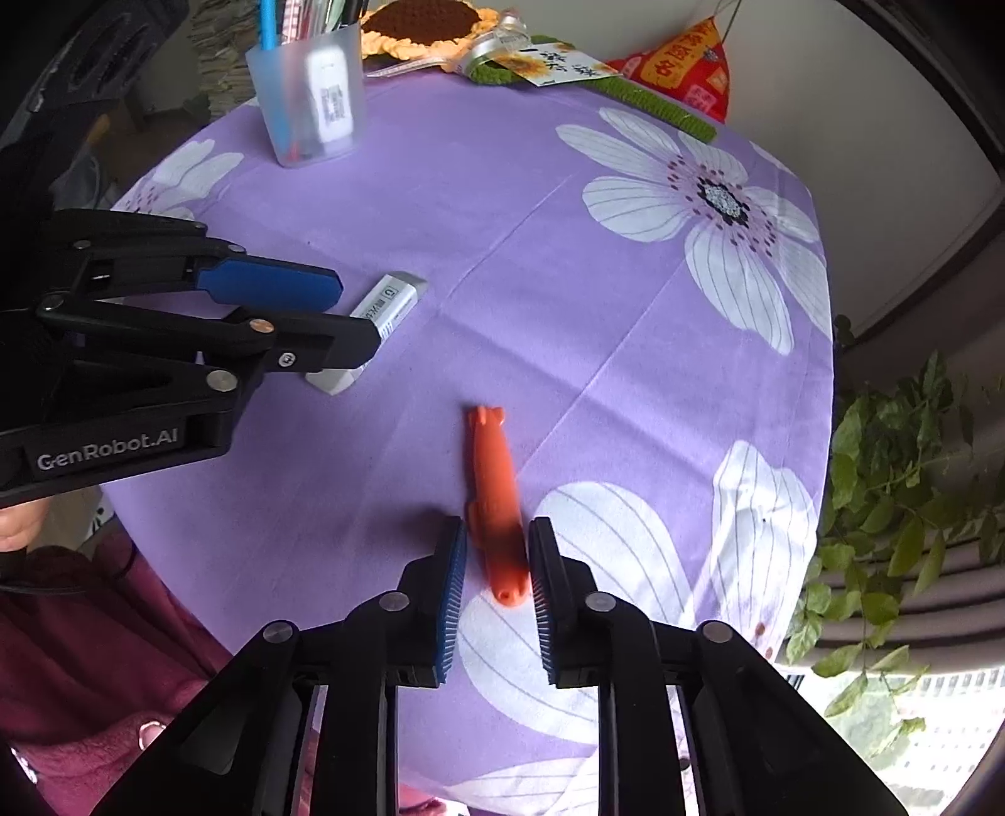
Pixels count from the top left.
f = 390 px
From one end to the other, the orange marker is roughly 7 cm.
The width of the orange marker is 2 cm.
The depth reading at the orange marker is 12 cm.
